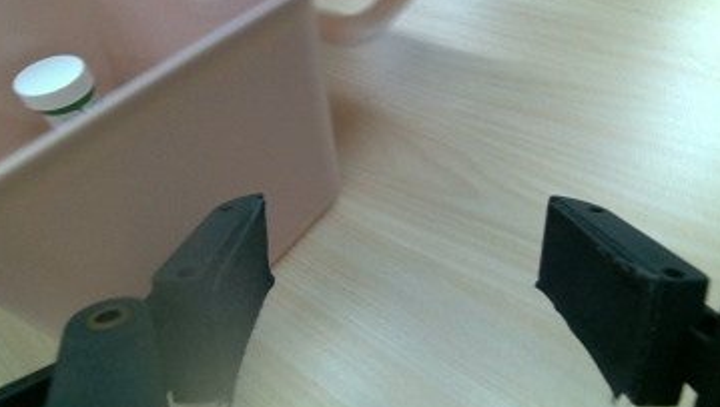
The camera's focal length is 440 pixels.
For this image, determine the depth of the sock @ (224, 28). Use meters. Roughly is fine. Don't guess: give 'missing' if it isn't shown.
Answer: missing
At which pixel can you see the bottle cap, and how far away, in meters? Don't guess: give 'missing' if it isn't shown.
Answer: (51, 81), 0.25 meters
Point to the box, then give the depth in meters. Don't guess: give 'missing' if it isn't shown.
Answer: (193, 137), 0.14 meters
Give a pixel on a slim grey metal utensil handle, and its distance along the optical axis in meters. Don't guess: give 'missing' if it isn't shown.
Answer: missing
